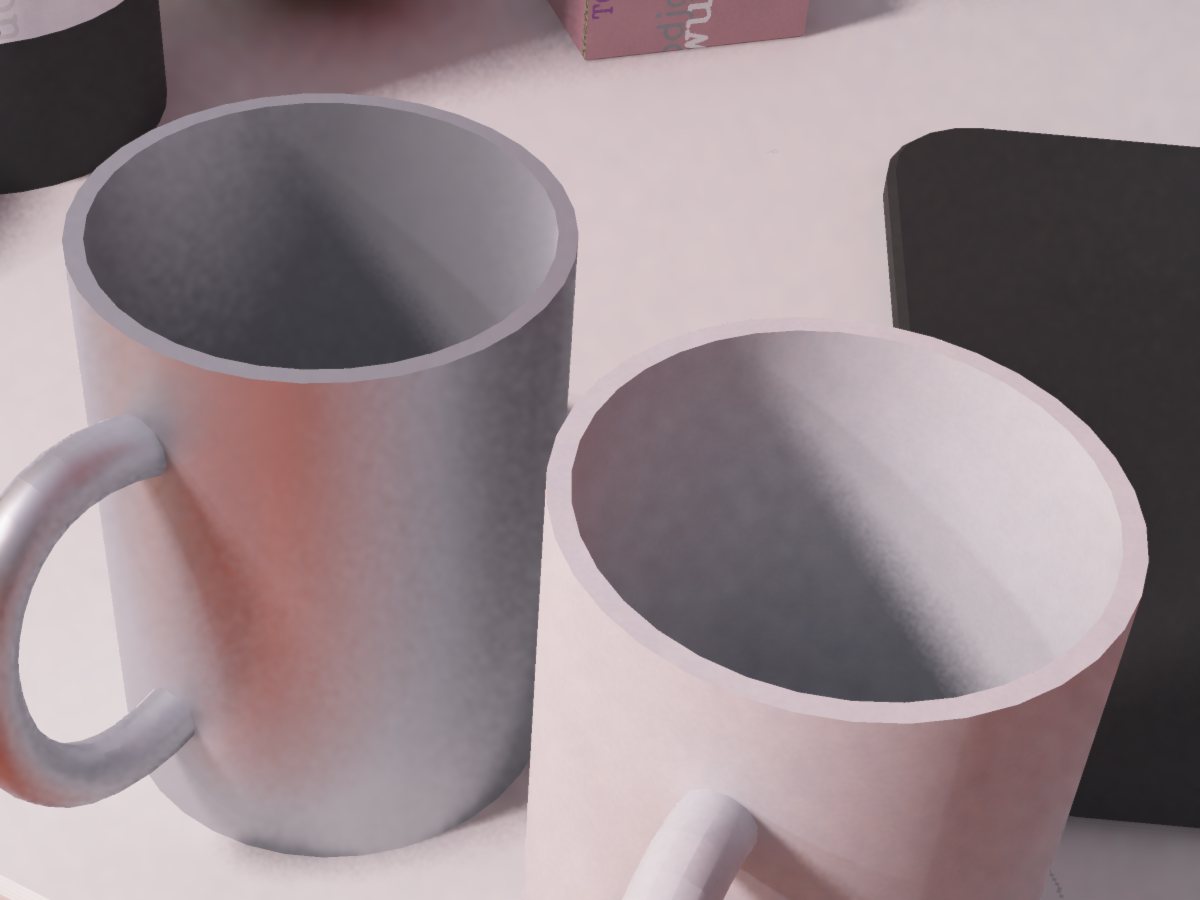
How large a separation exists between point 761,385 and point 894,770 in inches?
2.73

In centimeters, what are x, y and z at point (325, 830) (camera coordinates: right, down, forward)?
(-4.5, 6.3, 32.7)

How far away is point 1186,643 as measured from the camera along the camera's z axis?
36.9cm

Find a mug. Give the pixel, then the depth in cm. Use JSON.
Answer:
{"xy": [308, 498], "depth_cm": 27.9}

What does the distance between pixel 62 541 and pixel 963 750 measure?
0.731 ft

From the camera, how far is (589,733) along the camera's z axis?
236mm

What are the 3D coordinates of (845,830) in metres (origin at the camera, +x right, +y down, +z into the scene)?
(0.028, 0.043, 0.224)

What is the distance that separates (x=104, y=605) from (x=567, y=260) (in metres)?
0.133

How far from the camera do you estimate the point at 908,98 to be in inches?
21.09

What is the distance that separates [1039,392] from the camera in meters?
0.257

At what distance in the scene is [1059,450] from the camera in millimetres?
254

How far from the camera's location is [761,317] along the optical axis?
0.456m

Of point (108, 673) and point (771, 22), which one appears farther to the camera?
point (771, 22)

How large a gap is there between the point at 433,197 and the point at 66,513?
0.090 metres

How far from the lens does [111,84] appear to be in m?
0.476

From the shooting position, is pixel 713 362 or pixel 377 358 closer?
pixel 713 362

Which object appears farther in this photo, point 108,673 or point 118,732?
point 108,673

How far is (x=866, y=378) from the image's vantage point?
26.9 cm
